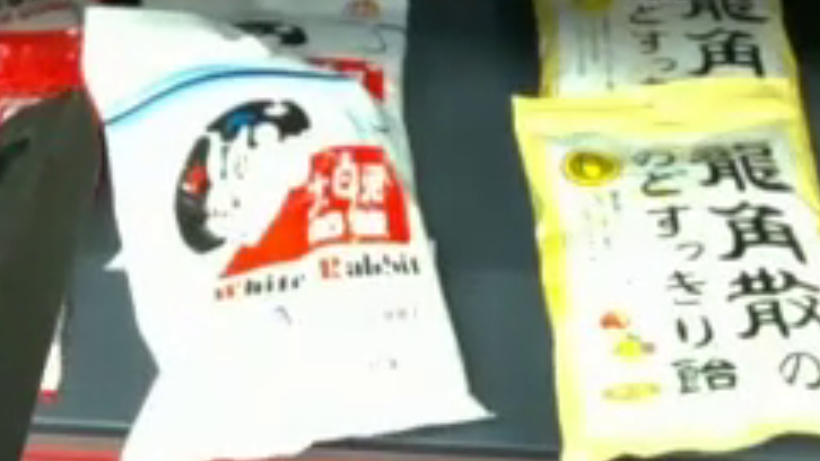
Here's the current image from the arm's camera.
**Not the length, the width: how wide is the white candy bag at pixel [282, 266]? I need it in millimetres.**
Side to side, the width of the white candy bag at pixel [282, 266] is about 101 millimetres.

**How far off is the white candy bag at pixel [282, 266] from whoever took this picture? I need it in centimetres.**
The estimated depth of the white candy bag at pixel [282, 266] from the camera is 36.8 centimetres.

